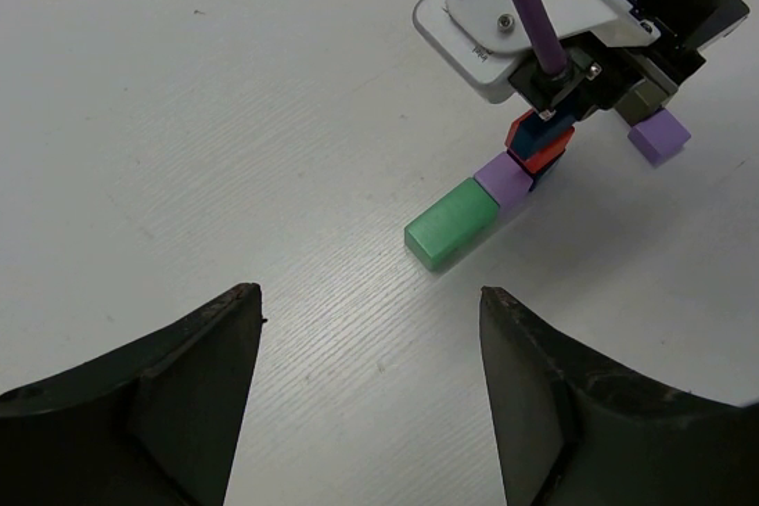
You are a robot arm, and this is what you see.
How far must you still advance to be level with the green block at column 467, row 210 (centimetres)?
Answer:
16.1 centimetres more.
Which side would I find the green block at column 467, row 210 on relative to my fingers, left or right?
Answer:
That's right.
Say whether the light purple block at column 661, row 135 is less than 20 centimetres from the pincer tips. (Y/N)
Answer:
N.
